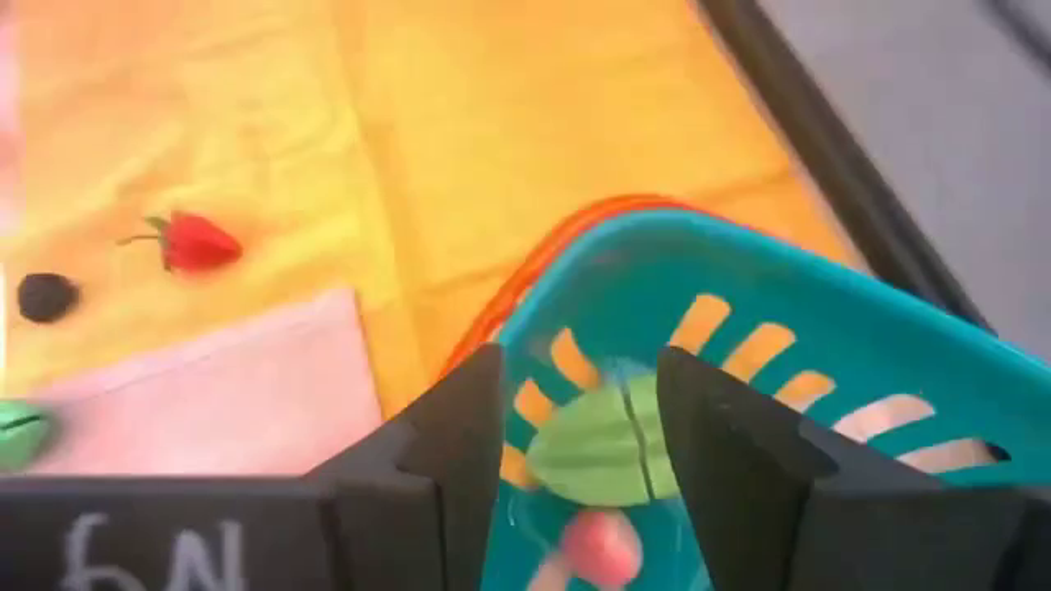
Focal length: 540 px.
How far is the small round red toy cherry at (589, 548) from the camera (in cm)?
22.0
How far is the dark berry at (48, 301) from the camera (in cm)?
29.8
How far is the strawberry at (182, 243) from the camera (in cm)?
27.9
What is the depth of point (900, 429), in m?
0.21
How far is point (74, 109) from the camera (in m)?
0.35
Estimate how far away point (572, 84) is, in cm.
33.1
